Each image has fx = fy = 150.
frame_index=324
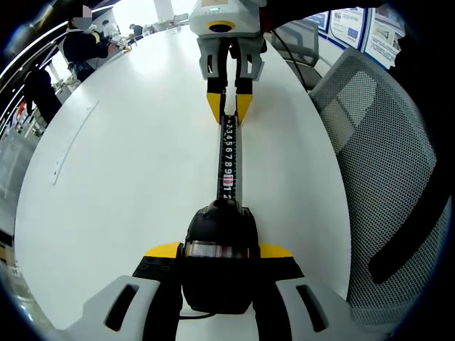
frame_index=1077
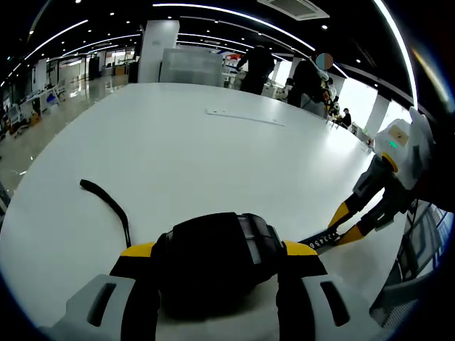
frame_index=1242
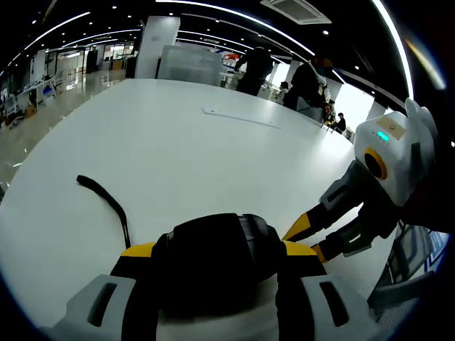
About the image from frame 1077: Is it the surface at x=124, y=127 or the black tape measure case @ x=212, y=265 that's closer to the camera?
The black tape measure case @ x=212, y=265
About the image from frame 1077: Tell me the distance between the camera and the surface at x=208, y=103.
0.555 m
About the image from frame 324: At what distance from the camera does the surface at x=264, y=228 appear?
0.160 m
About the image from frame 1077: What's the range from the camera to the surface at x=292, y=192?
0.252 m
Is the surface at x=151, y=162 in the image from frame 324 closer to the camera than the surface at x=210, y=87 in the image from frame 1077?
Yes
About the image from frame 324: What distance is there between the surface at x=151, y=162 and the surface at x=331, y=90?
0.350 m
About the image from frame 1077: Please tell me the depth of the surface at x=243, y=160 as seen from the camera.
0.294 m
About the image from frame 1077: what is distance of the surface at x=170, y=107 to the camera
0.445 m
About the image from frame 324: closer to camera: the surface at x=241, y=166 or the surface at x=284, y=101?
The surface at x=241, y=166
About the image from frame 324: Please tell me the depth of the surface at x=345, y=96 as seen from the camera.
0.197 m
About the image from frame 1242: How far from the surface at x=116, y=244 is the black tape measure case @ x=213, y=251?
0.119 m
